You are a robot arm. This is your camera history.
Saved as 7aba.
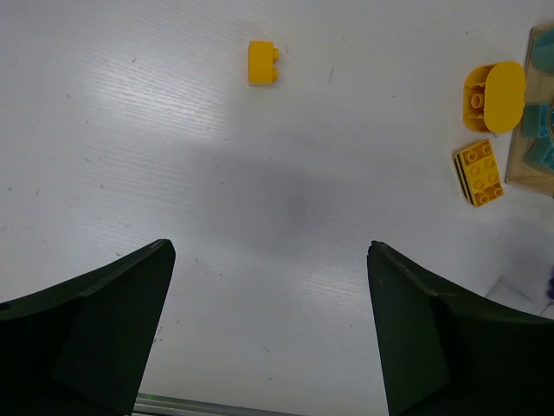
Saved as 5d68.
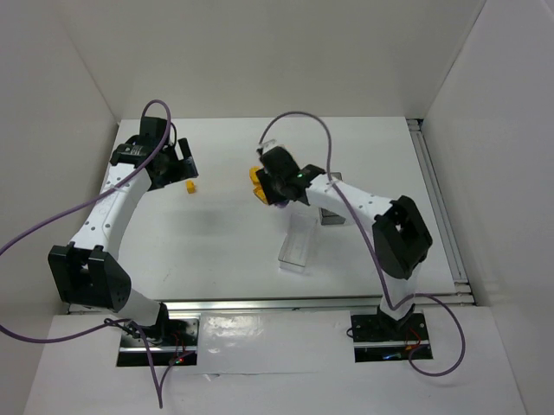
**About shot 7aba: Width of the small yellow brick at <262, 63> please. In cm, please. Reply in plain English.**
About 2.2 cm across.

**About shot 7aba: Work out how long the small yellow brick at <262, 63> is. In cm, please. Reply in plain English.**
Approximately 3.3 cm.

